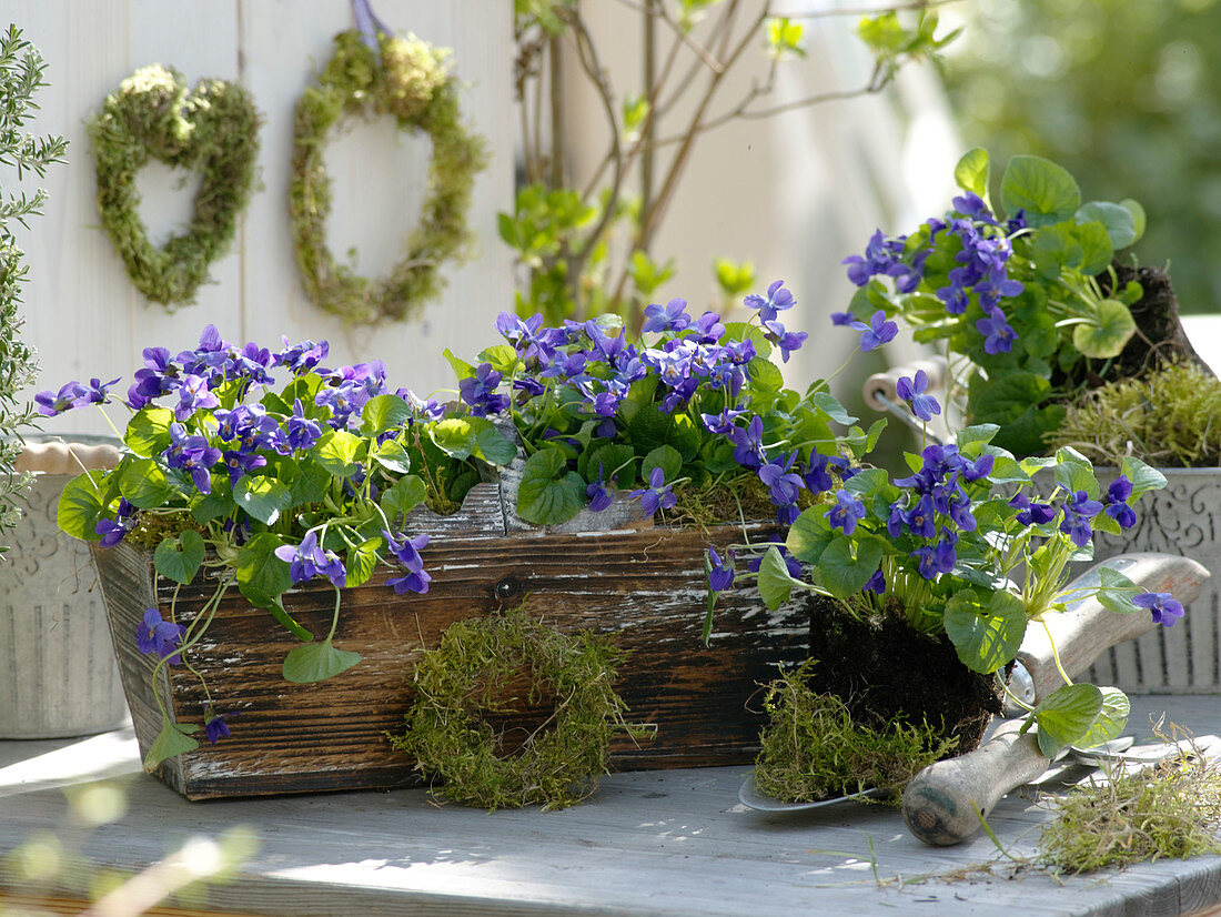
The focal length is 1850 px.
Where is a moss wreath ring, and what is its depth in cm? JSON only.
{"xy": [450, 172], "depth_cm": 112.2}
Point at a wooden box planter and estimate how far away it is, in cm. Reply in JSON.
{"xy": [397, 631], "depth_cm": 63.8}
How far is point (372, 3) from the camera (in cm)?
107.9
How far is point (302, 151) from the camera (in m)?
1.011
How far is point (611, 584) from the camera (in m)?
0.657
